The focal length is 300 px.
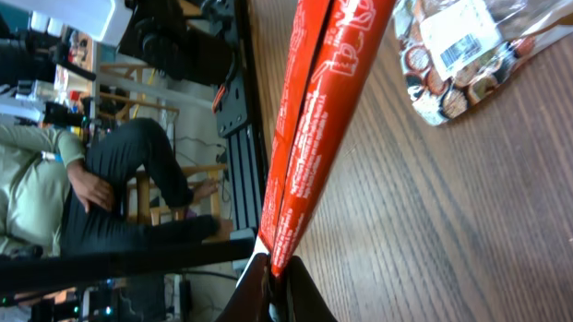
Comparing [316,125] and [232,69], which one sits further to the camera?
[232,69]

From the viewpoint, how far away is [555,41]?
7.57 inches

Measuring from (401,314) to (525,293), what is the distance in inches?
3.41

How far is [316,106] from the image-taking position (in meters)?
0.062

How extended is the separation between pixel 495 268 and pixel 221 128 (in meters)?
0.354

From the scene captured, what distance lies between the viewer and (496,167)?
20.7 centimetres

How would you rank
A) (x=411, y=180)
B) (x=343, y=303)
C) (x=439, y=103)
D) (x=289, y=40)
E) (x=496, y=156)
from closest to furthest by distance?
(x=496, y=156) < (x=439, y=103) < (x=411, y=180) < (x=343, y=303) < (x=289, y=40)

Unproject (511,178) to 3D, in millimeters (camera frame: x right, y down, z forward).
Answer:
(149, 12, 199)

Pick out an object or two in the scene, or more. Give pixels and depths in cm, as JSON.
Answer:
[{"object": "red stick", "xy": [321, 116], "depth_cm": 6.2}]

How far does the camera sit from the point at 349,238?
0.285m

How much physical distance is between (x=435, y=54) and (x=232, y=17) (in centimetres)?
29.9

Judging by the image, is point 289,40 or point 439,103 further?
point 289,40

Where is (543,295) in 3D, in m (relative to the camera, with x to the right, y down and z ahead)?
(0.154, 0.081, 0.181)

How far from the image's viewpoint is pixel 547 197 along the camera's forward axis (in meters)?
0.185

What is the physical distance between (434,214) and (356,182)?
0.075 m

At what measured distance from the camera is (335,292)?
0.289m

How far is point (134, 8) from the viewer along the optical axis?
30.6 centimetres

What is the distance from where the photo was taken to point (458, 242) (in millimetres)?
217
